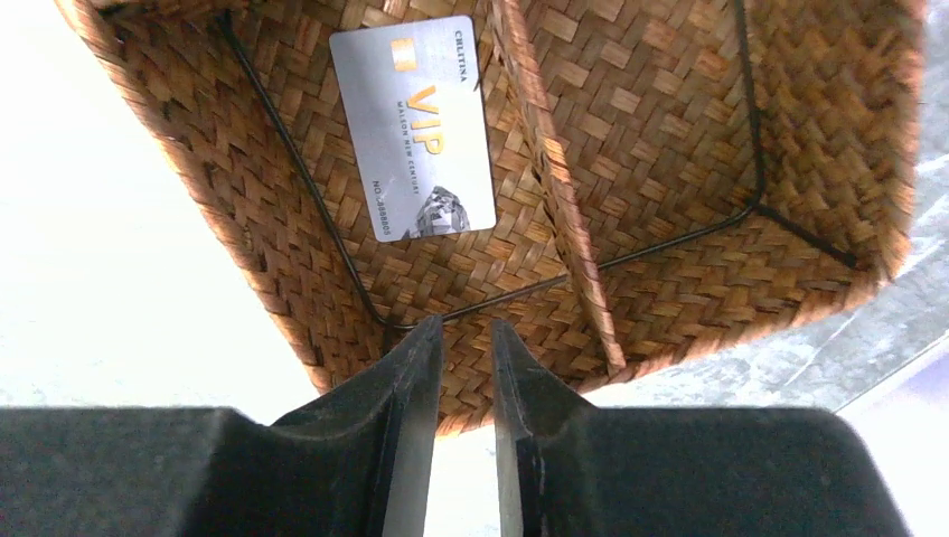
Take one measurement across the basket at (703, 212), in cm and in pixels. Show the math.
True span ≈ 20.2 cm
Edges: (205, 217), (909, 217)
Span in pixels = 909 - 205 = 704 px
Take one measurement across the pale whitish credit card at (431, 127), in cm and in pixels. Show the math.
True span ≈ 5.4 cm
Edges: (353, 138), (484, 120)
Span in pixels = sqrt((484 - 353)^2 + (138 - 120)^2) = 132 px
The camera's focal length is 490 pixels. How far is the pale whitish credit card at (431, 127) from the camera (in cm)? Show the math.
Depth = focal length * true span / span in pixels = 490 * 5.4 / 132 = 20.0 cm
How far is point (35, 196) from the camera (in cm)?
20.5
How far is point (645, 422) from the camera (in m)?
0.033
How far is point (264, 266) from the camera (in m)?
0.145
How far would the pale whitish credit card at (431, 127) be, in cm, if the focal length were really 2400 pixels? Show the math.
Depth = focal length * true span / span in pixels = 2400 * 5.4 / 132 = 98.2 cm
